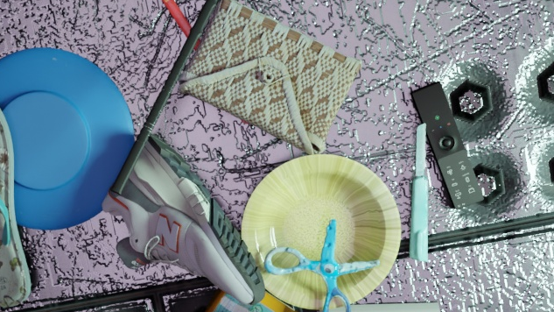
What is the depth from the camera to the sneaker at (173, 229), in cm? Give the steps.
Edges: (144, 141), (261, 299)
True size parallel to the image plane ≈ 23.1 cm
Apparent size = sqrt((261 - 144)^2 + (299 - 141)^2) = 197 px
Focal length ≈ 800 px
Depth = focal length * true size / apparent size = 800 * 23.1 / 197 = 93.8 cm
